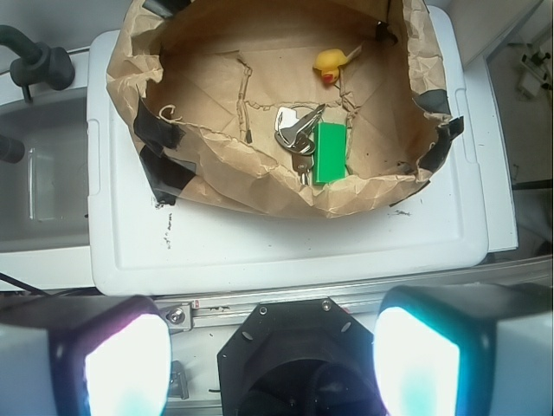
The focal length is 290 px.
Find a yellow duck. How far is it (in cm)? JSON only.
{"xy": [328, 63], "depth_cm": 28.1}
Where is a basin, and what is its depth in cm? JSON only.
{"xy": [57, 178], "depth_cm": 31.7}
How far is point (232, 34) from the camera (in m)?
0.297
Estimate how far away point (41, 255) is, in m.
0.306
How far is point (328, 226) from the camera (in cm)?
29.1
